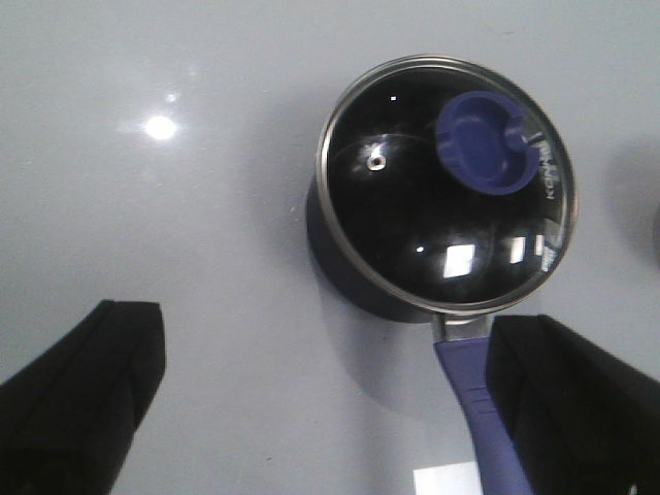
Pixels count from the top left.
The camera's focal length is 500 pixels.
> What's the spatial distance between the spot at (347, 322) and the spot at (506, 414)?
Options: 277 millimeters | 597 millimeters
277 millimeters
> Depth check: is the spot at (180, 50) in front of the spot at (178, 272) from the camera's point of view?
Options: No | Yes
No
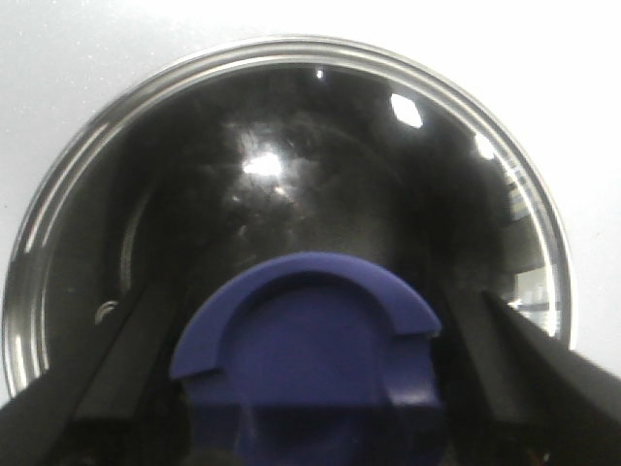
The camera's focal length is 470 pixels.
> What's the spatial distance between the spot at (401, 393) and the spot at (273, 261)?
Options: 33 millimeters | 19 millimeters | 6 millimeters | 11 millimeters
33 millimeters
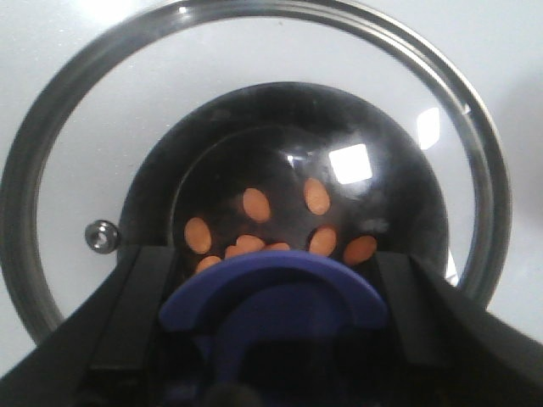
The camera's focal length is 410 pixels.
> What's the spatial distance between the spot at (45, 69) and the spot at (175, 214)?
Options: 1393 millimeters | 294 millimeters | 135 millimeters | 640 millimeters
135 millimeters
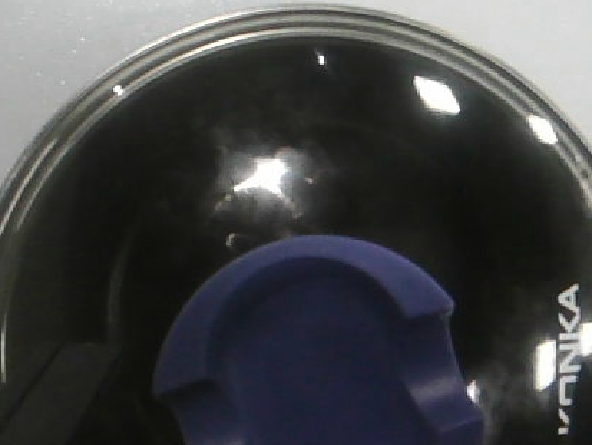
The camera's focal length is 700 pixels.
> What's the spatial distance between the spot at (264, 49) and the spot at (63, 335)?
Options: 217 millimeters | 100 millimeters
100 millimeters
